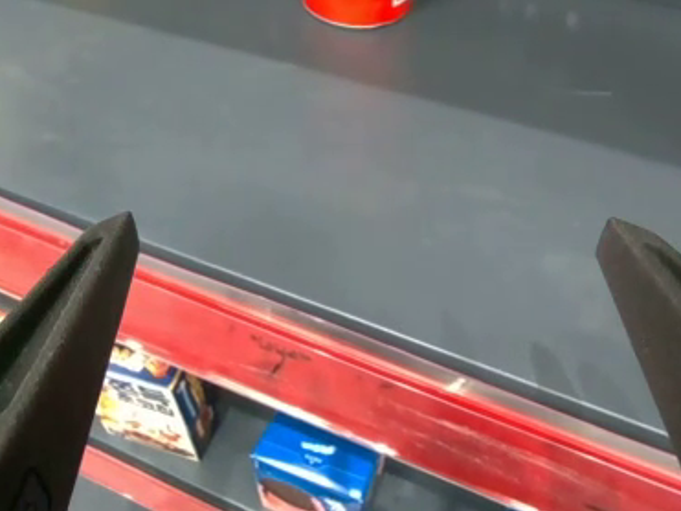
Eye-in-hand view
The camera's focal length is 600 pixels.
(1) In this picture, how far from the camera is the spot at pixel (182, 146)?
Solution: 11.2 inches
(2) Which has the lower depth value, the spot at pixel (318, 285) or the spot at pixel (72, 114)?
Solution: The spot at pixel (318, 285)
(3) Roughly how far is the spot at pixel (72, 114) from the spot at pixel (318, 285) in the actual scene?
Solution: 6.1 inches
(4) If I drew a straight line from the spot at pixel (384, 173) to the spot at pixel (388, 214), how long would it be?
Solution: 1.0 inches
(5) Tell me the distance from the camera to the spot at pixel (144, 83).
Solution: 12.2 inches
